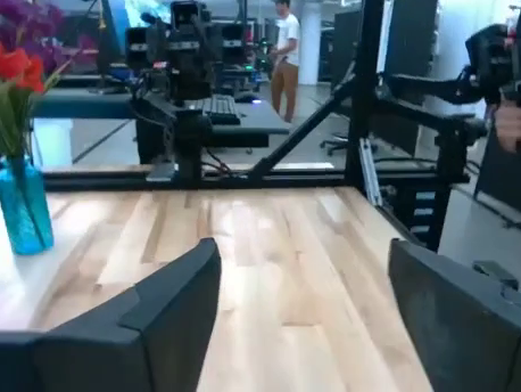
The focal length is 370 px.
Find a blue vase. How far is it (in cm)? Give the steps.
Pixel: (18, 177)
Edge pixels: (12, 159), (37, 252)
Apparent span = sqrt((37 - 12)**2 + (252 - 159)**2) = 96 px
True span ~ 13.2 cm
Depth = focal length * true span / apparent span = 370 * 13.2 / 96 = 50.9 cm
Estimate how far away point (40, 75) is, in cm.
34.2
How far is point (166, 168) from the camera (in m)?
0.810
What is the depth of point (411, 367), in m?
0.349
